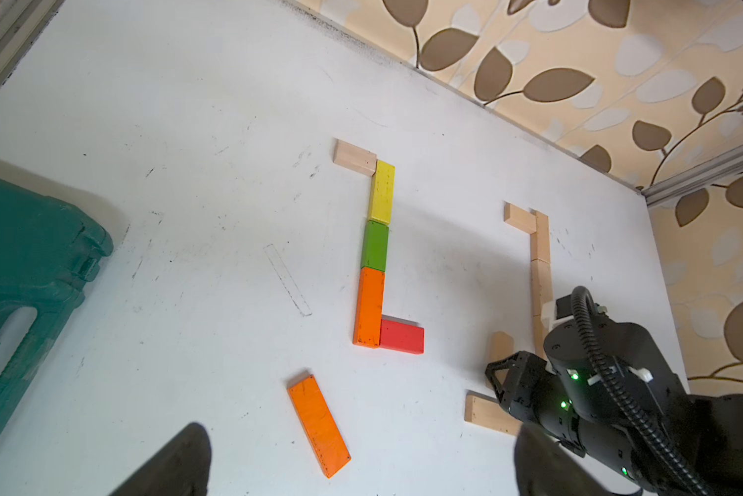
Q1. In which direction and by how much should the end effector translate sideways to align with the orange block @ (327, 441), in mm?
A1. left: 37 millimetres

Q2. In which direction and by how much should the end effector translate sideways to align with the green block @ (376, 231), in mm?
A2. right: 18 millimetres

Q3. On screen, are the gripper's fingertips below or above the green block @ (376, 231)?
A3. below

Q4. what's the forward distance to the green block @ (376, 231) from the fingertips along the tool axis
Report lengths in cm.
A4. approx. 33.8 centimetres

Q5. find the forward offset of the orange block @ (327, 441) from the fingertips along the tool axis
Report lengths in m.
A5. approx. 0.158 metres

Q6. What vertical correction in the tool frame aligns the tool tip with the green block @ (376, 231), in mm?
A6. down: 83 millimetres

